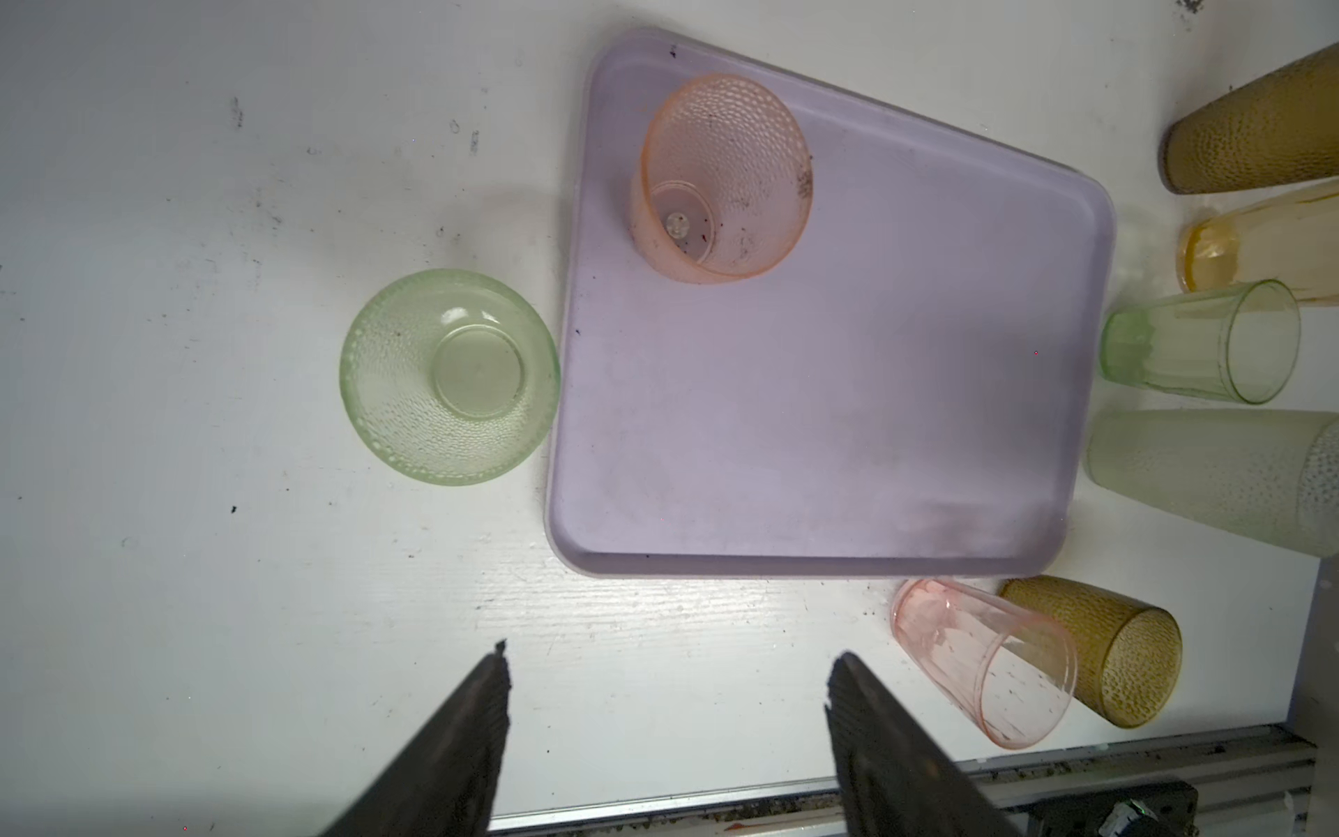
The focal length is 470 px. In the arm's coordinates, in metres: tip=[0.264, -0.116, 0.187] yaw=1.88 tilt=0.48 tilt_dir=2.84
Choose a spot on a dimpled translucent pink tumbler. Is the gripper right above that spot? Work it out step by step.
Dimpled translucent pink tumbler: pixel (964, 623)
Spot straight below the gripper: (571, 483)
Offset right in the picture ≈ 0.221 m
Offset up in the picture ≈ -0.083 m
Picture right, in the arm's axes = (cos(yaw), sin(yaw)) = (cos(1.88), sin(1.88)) = (-0.304, 0.953)
Picture up, in the arm's axes = (-sin(yaw), cos(yaw)) = (-0.953, -0.304)
Move = offset right × picture right + offset up × picture up = 0.221 × (-0.304, 0.953) + (-0.083) × (-0.953, -0.304) = (0.012, 0.236) m
New position = tip + move = (0.264, -0.116) + (0.012, 0.236) = (0.276, 0.120) m
Length of the move = √(0.012² + 0.236²) = 0.236 m
Lined up (within 0.02 m)? 0.236 ≥ 0.02, so no
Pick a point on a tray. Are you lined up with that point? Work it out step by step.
Tray: pixel (830, 416)
Spot straight below the gripper: (571, 483)
Offset right in the picture ≈ 0.161 m
Offset up in the picture ≈ 0.030 m
Picture right, in the arm's axes = (cos(yaw), sin(yaw)) = (cos(1.88), sin(1.88)) = (-0.304, 0.953)
Picture up, in the arm's axes = (-sin(yaw), cos(yaw)) = (-0.953, -0.304)
Move = offset right × picture right + offset up × picture up = 0.161 × (-0.304, 0.953) + 0.030 × (-0.953, -0.304) = (-0.078, 0.144) m
New position = tip + move = (0.264, -0.116) + (-0.078, 0.144) = (0.186, 0.028) m
Length of the move = √((-0.078)² + 0.144²) = 0.164 m
Lined up (within 0.02 m)? 0.164 ≥ 0.02, so no
